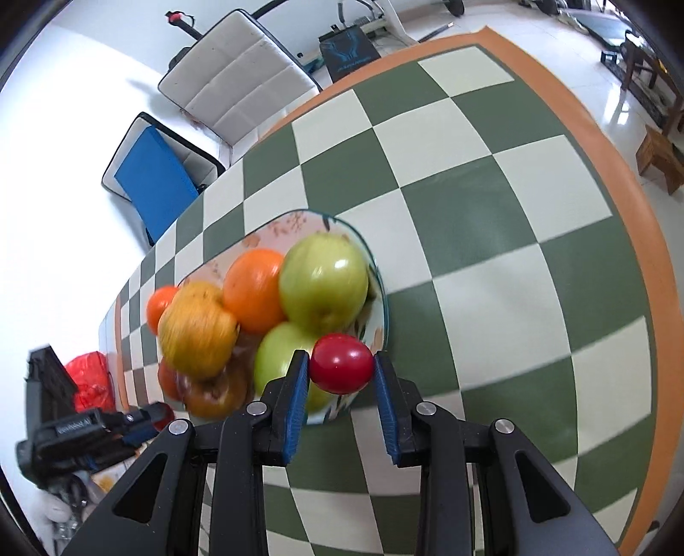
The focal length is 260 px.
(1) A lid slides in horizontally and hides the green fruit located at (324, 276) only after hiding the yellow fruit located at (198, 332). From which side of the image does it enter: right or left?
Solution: left
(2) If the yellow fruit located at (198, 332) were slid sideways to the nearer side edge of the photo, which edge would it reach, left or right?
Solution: left
